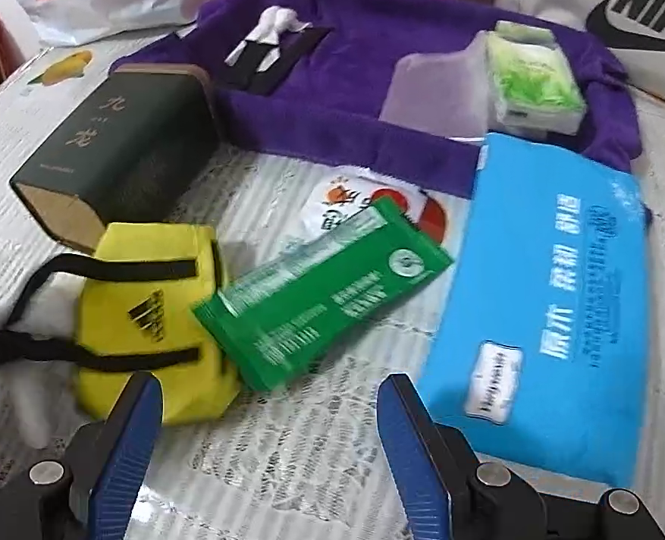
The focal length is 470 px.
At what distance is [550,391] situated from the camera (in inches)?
5.53

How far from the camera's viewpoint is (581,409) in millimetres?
136

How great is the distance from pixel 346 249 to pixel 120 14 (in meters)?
0.375

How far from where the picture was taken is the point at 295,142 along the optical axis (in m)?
0.285

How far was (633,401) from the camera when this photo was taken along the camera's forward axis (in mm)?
136

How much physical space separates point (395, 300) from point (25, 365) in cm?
18.7

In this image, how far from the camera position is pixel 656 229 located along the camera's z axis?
245mm

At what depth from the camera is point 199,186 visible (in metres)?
0.289

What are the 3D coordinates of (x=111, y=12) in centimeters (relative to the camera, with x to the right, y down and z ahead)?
(-22.3, -27.2, 39.3)

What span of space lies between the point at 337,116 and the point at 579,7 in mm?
256

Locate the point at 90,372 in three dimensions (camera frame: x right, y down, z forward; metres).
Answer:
(-0.109, 0.047, 0.188)

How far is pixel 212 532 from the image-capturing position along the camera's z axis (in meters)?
0.170

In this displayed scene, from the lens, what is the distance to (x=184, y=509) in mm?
175

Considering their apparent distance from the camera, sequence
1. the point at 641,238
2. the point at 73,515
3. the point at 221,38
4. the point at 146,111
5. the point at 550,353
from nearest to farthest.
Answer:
the point at 73,515 → the point at 550,353 → the point at 641,238 → the point at 146,111 → the point at 221,38

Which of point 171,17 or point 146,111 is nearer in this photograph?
point 146,111

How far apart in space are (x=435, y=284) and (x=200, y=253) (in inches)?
4.73

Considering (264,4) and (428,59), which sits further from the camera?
(264,4)

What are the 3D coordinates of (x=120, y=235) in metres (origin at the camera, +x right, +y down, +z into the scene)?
(-0.107, -0.018, 0.220)

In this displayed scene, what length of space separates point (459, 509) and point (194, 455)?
15.1 cm

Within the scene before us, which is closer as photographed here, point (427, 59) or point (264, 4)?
point (427, 59)

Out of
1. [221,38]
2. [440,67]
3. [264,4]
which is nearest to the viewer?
[440,67]

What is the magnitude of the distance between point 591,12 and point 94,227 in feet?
1.346

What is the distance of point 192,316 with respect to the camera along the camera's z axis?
0.208 metres
